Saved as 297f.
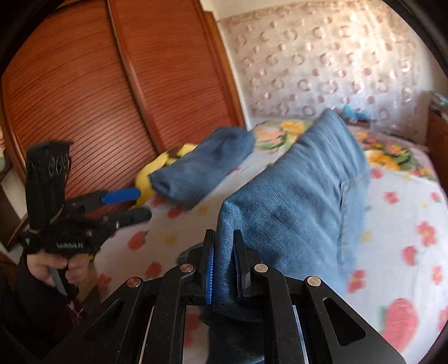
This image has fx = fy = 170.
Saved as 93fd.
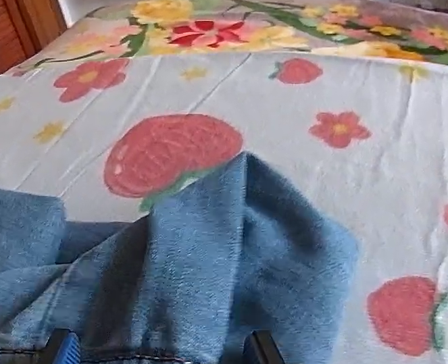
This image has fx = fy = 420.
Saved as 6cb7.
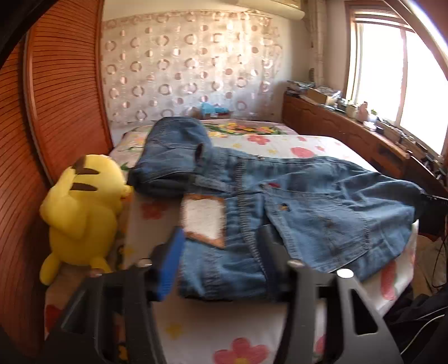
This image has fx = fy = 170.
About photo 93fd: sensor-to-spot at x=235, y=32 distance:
1.17 m
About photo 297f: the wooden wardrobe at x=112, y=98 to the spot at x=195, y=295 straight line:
0.91 m
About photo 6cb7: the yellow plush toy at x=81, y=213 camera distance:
0.33 m
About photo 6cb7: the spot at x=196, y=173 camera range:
0.22 m
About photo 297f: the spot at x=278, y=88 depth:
1.75 m
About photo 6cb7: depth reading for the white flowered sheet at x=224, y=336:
0.12 m
